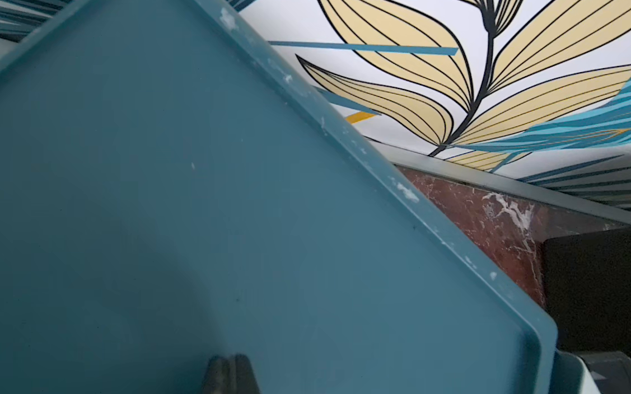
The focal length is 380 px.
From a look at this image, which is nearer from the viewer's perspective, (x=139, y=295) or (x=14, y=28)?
(x=139, y=295)

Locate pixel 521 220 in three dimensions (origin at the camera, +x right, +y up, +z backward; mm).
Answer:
(261, -24, -582)

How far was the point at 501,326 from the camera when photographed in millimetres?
164

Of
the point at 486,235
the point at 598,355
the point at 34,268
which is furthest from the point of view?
the point at 486,235

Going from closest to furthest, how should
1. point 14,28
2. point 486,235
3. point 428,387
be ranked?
1. point 428,387
2. point 14,28
3. point 486,235

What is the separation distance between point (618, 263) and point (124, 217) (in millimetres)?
558

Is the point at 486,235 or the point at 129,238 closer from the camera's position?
the point at 129,238

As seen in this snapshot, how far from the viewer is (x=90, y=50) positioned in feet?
0.33

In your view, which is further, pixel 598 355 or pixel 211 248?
pixel 598 355

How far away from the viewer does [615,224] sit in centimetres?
71.7

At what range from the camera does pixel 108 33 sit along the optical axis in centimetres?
10.3

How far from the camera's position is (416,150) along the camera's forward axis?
0.53 metres

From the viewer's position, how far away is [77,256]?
8.9 centimetres

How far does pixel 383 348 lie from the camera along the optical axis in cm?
13.3

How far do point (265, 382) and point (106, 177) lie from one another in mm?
70

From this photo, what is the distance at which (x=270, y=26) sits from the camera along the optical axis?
0.29m

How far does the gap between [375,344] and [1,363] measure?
0.10m

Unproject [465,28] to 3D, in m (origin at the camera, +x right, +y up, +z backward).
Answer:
(0.110, 0.122, -0.311)

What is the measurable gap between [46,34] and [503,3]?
297 mm

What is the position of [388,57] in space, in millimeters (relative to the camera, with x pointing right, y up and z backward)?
(59, 113, -337)

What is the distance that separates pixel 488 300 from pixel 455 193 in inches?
14.78

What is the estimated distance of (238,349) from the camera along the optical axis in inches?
4.21

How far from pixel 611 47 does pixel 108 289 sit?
40.3 cm
